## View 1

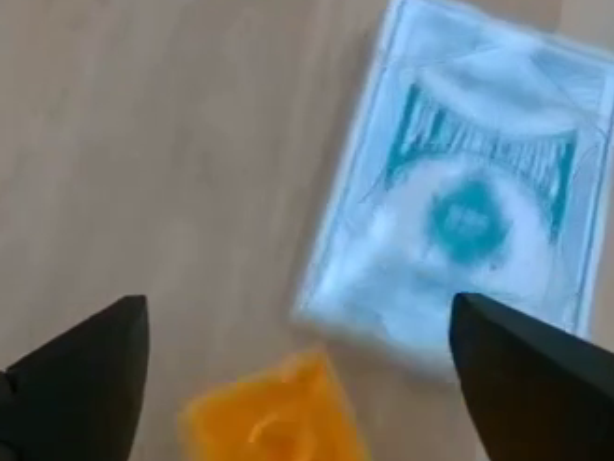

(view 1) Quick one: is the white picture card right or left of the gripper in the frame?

Right.

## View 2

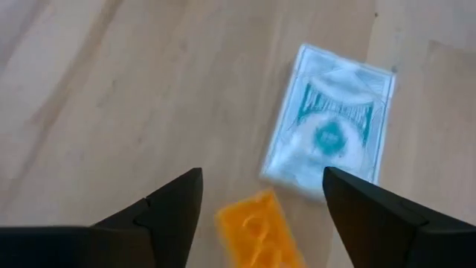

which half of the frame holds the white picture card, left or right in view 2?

Right.

